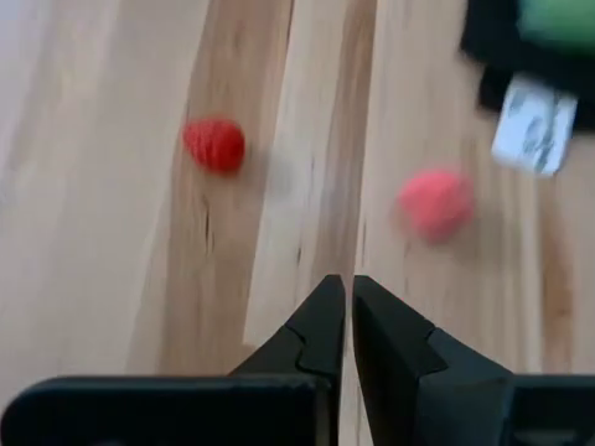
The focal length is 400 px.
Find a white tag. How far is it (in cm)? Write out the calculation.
Position in the image: (537, 124)
Edge pixels: (522, 168), (546, 86)
Size in pixels = √((546 - 522)² + (168 - 86)²) = 85 px
True size ≈ 4.5 cm
Distance = focal length · true size / size in pixels = 400 · 4.5 / 85 = 21.2 cm
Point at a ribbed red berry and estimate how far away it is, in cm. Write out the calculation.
Position in the image: (213, 144)
Edge pixels: (185, 146), (244, 146)
Size in pixels = 244 - 185 = 59 px
True size ≈ 2.5 cm
Distance = focal length · true size / size in pixels = 400 · 2.5 / 59 = 16.9 cm
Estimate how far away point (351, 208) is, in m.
0.190
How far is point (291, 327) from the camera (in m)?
0.074
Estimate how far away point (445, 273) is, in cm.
18.7
